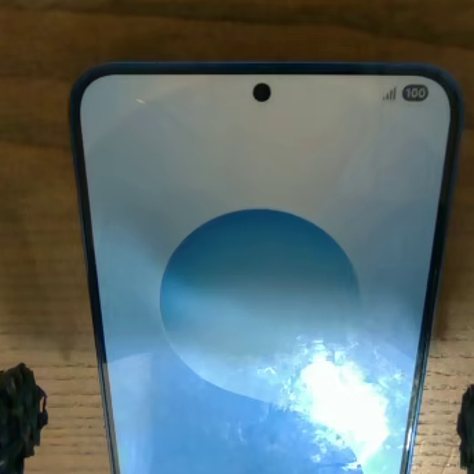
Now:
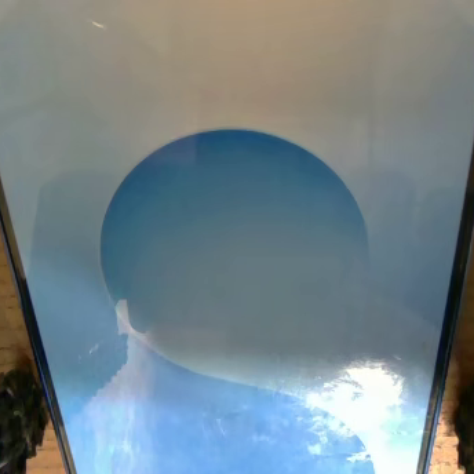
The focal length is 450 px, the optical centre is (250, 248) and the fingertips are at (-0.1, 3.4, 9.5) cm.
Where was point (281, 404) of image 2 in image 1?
[290, 418]
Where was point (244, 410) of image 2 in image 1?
[261, 422]
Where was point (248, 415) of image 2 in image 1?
[264, 427]
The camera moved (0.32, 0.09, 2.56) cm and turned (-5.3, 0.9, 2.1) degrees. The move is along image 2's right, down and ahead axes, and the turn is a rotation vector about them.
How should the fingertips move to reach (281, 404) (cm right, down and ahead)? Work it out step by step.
Match in image 1: (290, 418)
Lens distortion: small
Corrected for the turn = (290, 418) rotated by (5.3, -0.9, -2.1) degrees = (287, 370)
Disparity in y = 370 - 404 = -34 px
Pixels from centre = 370 - 248 = 122 px
Depth = (focal length * move down - pixels from centre * move ahead) / disparity = (450 * 0.09 - 122 * 2.56) / (-34) = (40.5 - 312.32) / (-34) = -271.82 / (-34) = 8.0 cm
Right of the camera = (x - centre x) * depth / focal length = (281 - 250) * 8.0 / 450 = 0.6 cm
Down from the camera = (y - centre y) * depth / focal length = (404 - 248) * 8.0 / 450 = 2.8 cm
From the fingertips = (right, down, depth) - fingertips = (0.6, 2.8, 8.0) - (-0.1, 3.4, 9.5) = (0.7, -0.6, -1.5) cm
Would the fingertips close on that exact spot? maybe
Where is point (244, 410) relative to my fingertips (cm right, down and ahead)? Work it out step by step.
Match in image 1: (261, 422)
Lens distortion: small
Corrected for the turn = (261, 422) rotated by (5.3, -0.9, -2.1) degrees = (259, 375)
Disparity in y = 375 - 410 = -35 px
Pixels from centre = 375 - 248 = 127 px
Depth = (focal length * move down - pixels from centre * move ahead) / disparity = (450 * 0.09 - 127 * 2.56) / (-35) = (40.5 - 325.12) / (-35) = -284.62 / (-35) = 8.1 cm
Right of the camera = (x - centre x) * depth / focal length = (244 - 250) * 8.1 / 450 = -0.1 cm
Down from the camera = (y - centre y) * depth / focal length = (410 - 248) * 8.1 / 450 = 2.9 cm
From the fingertips = (right, down, depth) - fingertips = (-0.1, 2.9, 8.1) - (-0.1, 3.4, 9.5) = (0.0, -0.5, -1.4) cm
Would the fingertips close on that exact spot? maybe
